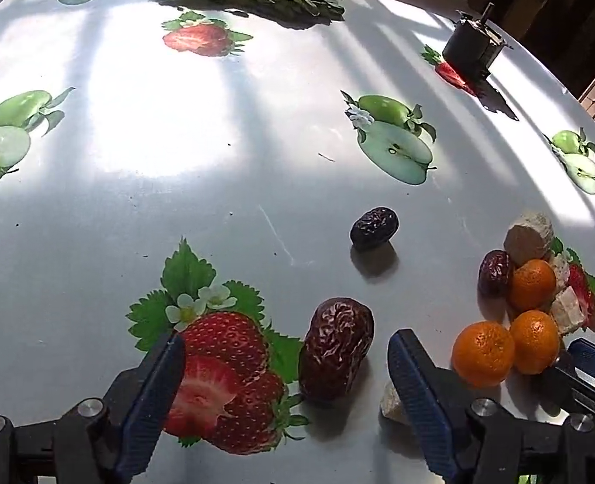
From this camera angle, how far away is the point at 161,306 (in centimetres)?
14.0

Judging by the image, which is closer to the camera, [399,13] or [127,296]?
[127,296]

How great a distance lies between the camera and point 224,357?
13.7cm

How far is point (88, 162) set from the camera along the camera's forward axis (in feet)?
0.541

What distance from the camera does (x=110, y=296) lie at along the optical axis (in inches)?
5.34

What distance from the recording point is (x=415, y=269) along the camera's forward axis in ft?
0.598

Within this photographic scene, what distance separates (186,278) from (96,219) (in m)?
0.054

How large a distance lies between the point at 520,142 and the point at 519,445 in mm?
325

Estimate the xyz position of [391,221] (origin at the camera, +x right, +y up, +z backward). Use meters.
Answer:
(0.046, 0.010, -0.172)

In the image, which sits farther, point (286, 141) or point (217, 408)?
point (286, 141)

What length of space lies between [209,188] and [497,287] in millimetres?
161

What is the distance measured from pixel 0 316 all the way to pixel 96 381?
5.6 cm

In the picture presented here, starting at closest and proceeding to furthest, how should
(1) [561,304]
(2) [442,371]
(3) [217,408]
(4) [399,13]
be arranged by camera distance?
(2) [442,371]
(3) [217,408]
(1) [561,304]
(4) [399,13]

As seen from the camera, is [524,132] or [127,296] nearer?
[127,296]

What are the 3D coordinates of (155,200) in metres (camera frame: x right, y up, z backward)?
(-0.068, 0.020, -0.164)

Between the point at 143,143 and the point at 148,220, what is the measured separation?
0.051 meters

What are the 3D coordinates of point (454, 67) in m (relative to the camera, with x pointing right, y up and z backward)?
(0.174, 0.191, -0.337)

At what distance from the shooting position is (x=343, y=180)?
200mm

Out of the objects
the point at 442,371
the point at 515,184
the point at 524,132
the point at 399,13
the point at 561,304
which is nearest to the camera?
the point at 442,371

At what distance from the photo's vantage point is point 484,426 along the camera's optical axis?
2.56 inches

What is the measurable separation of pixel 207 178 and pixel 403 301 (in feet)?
0.380

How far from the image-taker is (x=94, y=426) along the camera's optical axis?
0.207 ft

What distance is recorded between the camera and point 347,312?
0.134 metres
